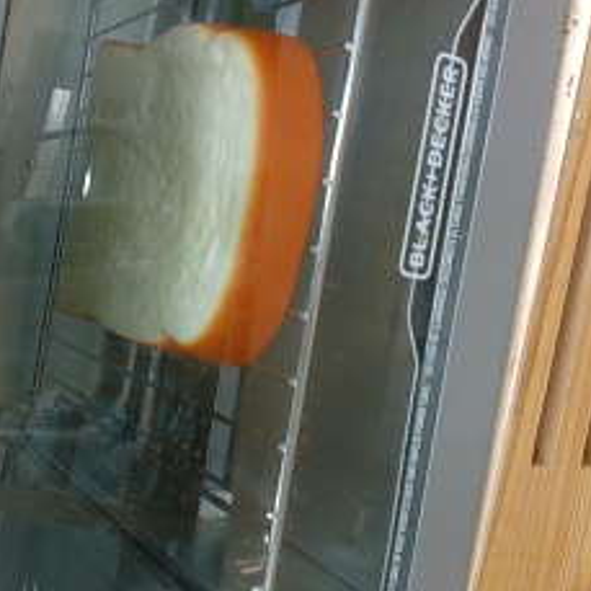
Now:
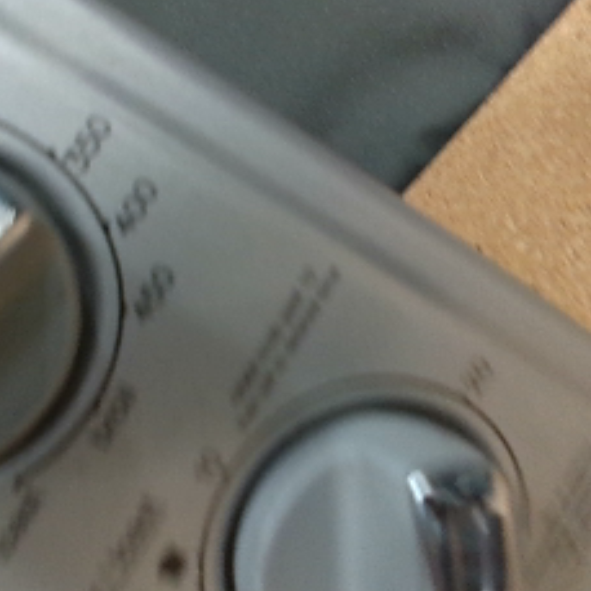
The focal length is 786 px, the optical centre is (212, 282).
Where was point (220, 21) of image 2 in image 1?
out of view
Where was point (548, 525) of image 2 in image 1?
out of view
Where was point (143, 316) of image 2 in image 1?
out of view
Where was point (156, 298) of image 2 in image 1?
out of view
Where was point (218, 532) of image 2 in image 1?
out of view
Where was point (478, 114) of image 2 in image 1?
out of view
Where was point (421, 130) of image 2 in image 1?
out of view
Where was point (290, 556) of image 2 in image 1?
out of view
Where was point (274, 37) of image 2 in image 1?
out of view
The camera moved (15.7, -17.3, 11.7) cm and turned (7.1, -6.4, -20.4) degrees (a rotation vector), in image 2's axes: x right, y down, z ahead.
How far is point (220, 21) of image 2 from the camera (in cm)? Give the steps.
In image 1: out of view, so can't triangulate
Depth by eye ≈ 34.1 cm
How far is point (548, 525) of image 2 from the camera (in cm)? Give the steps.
In image 1: out of view, so can't triangulate
Depth by eye ≈ 10.4 cm
